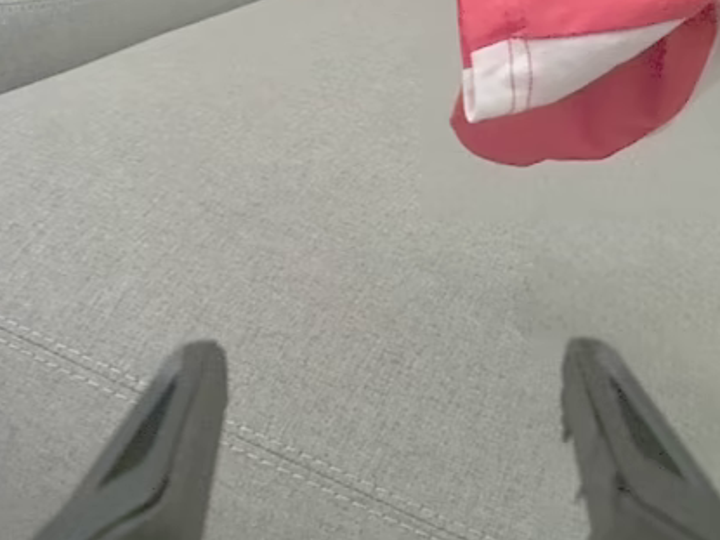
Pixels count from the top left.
Distance of the spot at pixel [495, 184] from the lens? A rough figure will do.
Answer:
approximately 523 mm
Ranking the spot at pixel [236, 506] and the spot at pixel [516, 2] by distance from the camera, which comes out farther?
Answer:
the spot at pixel [236, 506]
Looking at this photo, what's the depth of the spot at pixel [82, 212]? A rough figure will do.
Answer:
approximately 427 mm
Pick the nearer of the spot at pixel [477, 257] and the spot at pixel [321, 103].
Answer:
the spot at pixel [477, 257]
Can you tell how far the spot at pixel [139, 103] is from the camera? A rough figure will do.
Answer:
approximately 532 mm
